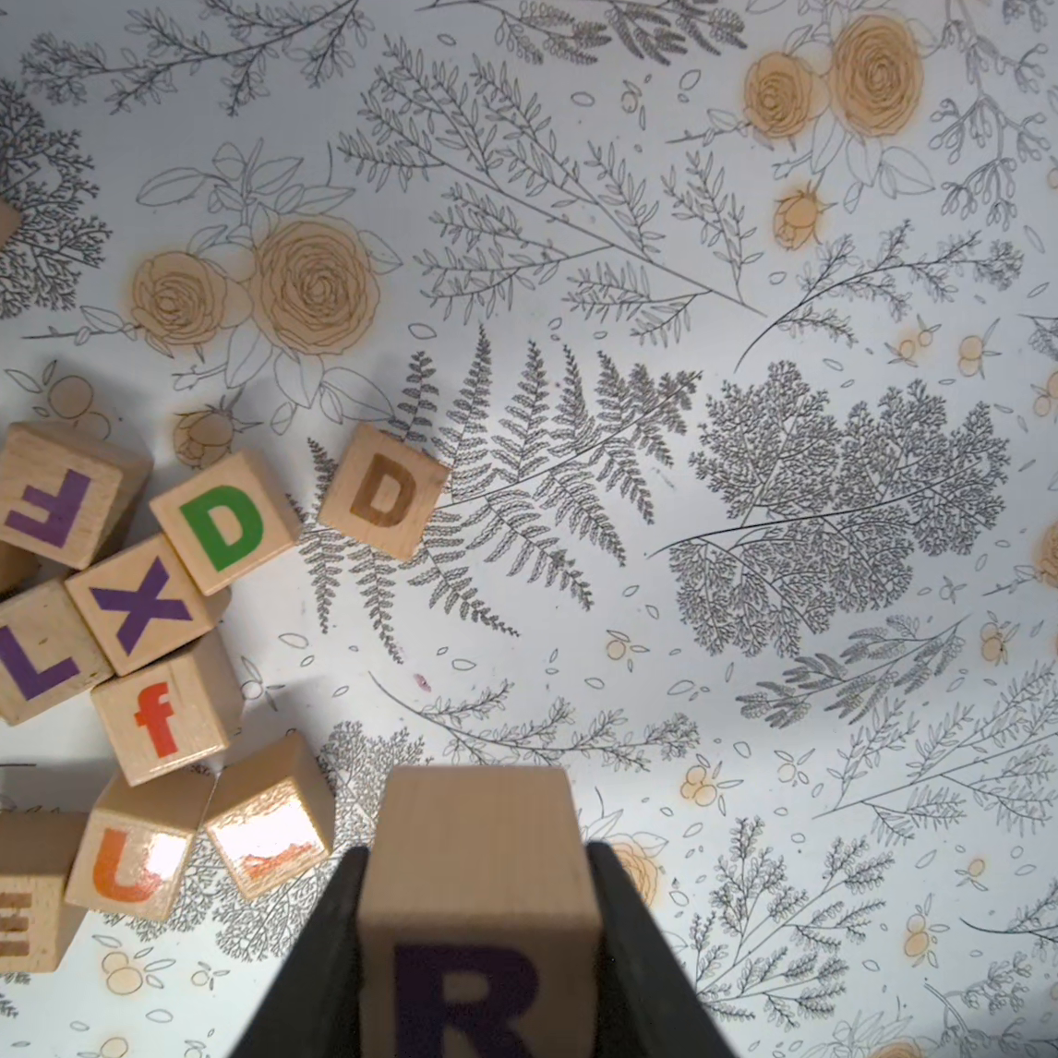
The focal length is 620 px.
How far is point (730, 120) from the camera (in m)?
0.219
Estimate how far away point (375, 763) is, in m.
0.224
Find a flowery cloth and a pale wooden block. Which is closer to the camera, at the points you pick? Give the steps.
Flowery cloth: pixel (838, 288), depth ≈ 23.6 cm
Pale wooden block: pixel (474, 884), depth ≈ 7.7 cm
Comparison: 7.7 < 23.6
Closer: pale wooden block
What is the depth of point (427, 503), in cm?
18.6
